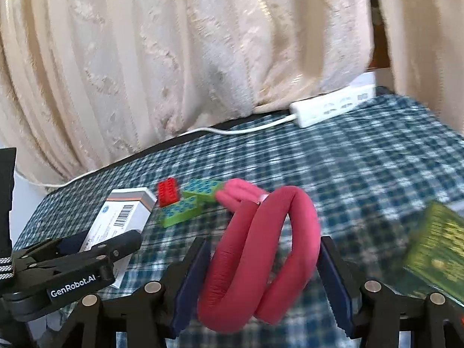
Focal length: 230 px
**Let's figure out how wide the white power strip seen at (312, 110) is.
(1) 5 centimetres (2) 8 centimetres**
1

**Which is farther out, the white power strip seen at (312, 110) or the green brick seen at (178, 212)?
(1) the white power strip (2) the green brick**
1

